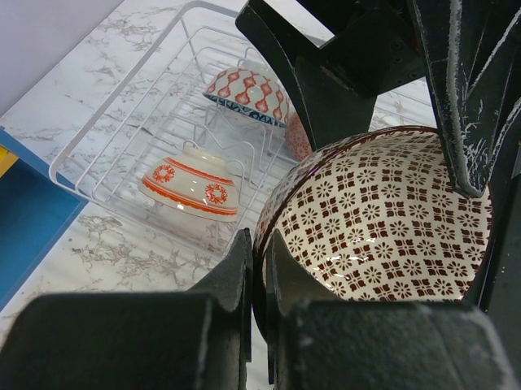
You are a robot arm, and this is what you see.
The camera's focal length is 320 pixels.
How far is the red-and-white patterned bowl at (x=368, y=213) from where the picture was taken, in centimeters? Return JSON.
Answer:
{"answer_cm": 17.2}
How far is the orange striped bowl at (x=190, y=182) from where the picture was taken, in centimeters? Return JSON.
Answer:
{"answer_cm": 31.2}
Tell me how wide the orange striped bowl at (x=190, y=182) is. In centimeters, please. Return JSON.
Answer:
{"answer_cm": 9.4}
